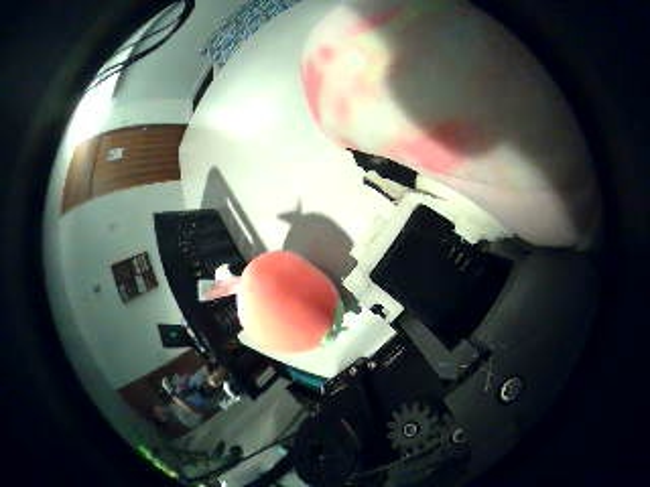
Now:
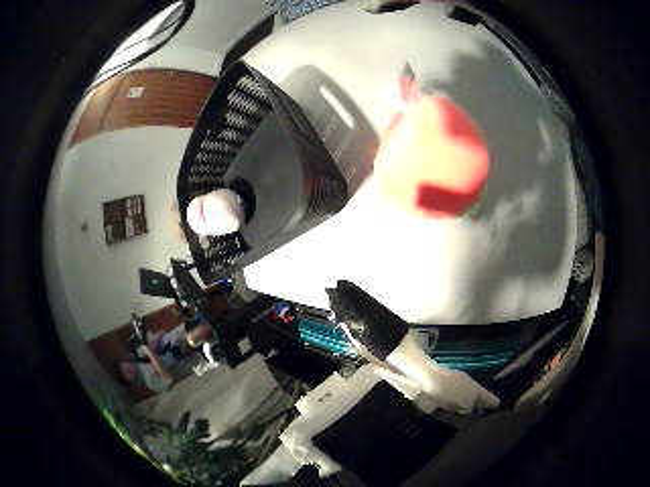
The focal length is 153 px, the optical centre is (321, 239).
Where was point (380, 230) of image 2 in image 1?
hidden
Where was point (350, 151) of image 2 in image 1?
hidden
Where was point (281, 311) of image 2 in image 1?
hidden
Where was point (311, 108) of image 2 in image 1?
[228, 220]
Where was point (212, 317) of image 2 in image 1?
[227, 359]
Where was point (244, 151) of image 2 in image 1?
hidden
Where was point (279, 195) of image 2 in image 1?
hidden
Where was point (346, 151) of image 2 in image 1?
hidden
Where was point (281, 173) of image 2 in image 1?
hidden
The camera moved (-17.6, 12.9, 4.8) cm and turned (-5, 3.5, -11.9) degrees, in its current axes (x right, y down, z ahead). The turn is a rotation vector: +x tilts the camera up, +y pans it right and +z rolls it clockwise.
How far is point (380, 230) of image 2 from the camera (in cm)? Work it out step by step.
Match in image 1: hidden, so can't triangulate
Depth by eye ≈ 21.4 cm
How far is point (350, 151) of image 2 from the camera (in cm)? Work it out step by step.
Match in image 1: hidden, so can't triangulate
Depth by eye ≈ 20.8 cm
